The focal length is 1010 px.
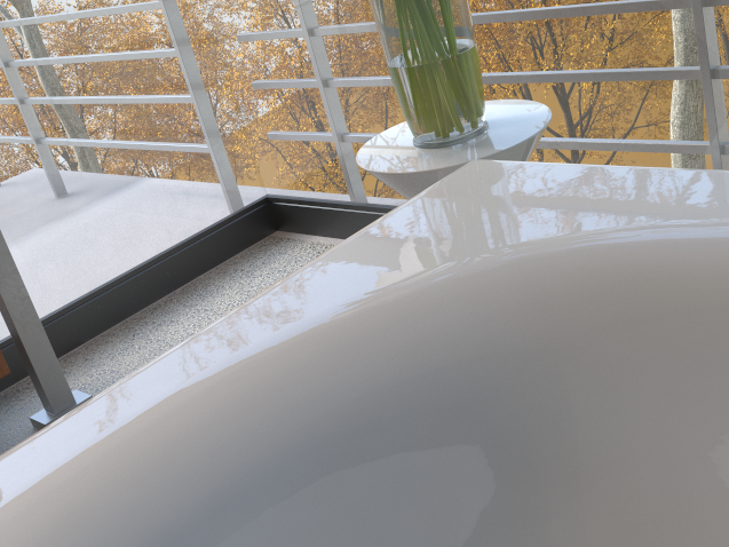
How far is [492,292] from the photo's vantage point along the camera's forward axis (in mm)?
1004

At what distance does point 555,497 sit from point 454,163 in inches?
22.9

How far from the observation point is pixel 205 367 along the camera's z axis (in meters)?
0.98

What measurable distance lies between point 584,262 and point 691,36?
13.5 meters

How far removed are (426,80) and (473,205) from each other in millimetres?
335

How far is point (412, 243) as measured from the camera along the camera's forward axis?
1126 mm

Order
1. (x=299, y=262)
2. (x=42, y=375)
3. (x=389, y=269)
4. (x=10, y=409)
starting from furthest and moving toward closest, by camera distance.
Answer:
(x=299, y=262)
(x=10, y=409)
(x=42, y=375)
(x=389, y=269)

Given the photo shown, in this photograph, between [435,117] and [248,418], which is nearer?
[248,418]

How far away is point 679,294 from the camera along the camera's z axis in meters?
0.94

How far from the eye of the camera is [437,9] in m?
1.41

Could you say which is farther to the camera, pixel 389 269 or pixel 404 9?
pixel 404 9

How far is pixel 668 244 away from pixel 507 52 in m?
37.1

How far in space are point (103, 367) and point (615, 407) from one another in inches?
61.4

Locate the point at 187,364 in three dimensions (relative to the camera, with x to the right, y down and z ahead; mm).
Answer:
(-172, 89, 995)

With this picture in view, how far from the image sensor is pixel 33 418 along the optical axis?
82.5 inches

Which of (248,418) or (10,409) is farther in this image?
(10,409)

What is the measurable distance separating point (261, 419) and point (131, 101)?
6.93m

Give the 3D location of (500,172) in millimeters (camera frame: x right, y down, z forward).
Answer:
(170, -127, 1262)

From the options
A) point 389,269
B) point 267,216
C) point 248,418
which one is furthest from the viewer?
point 267,216

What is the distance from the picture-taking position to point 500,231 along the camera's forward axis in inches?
43.0

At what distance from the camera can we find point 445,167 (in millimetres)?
1418

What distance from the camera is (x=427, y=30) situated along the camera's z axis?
142cm

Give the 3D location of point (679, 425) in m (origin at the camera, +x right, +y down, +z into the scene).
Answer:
(0.30, 0.14, 0.94)
